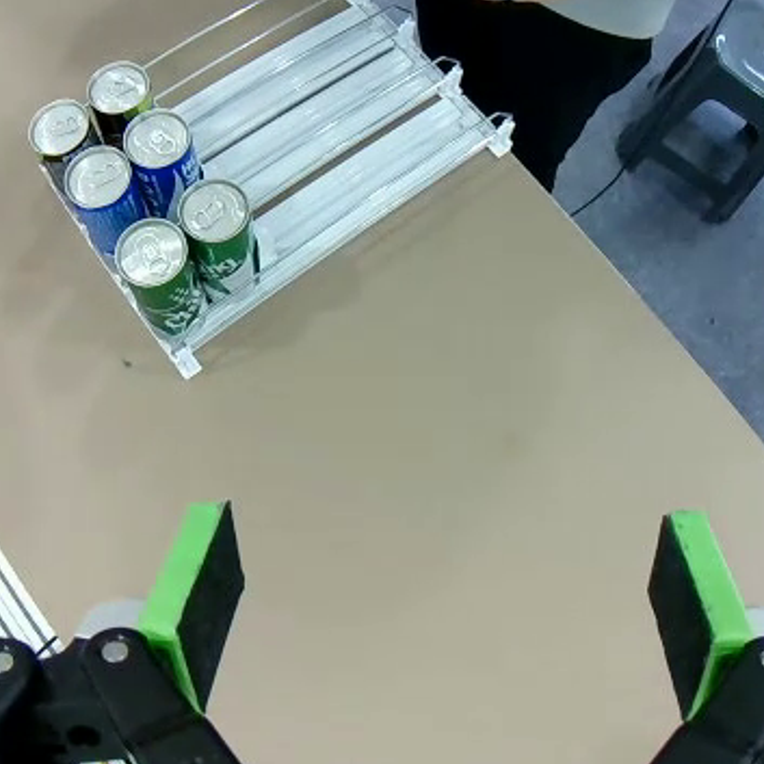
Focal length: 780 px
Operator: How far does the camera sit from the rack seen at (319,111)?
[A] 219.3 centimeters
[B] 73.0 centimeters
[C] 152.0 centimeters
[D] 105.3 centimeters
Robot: [B]
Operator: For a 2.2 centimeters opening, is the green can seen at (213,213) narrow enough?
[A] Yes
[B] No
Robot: [B]
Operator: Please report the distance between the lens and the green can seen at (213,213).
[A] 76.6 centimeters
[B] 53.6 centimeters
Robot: [B]
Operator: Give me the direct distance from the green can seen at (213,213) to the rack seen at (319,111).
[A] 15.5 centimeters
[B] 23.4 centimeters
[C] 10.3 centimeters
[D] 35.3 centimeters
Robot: [B]
